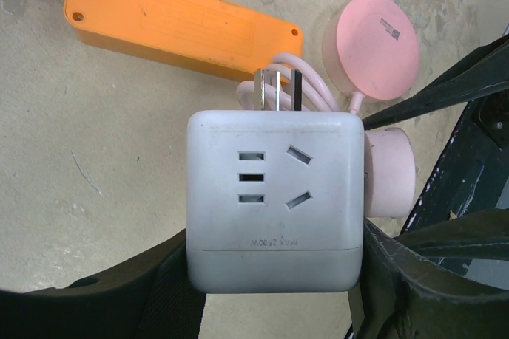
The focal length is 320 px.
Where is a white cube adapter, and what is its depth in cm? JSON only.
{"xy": [276, 161], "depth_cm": 9.5}
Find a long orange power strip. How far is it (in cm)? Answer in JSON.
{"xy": [162, 23], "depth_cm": 21.4}
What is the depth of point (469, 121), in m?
0.40
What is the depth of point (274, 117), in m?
0.10
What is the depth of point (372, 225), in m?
0.13
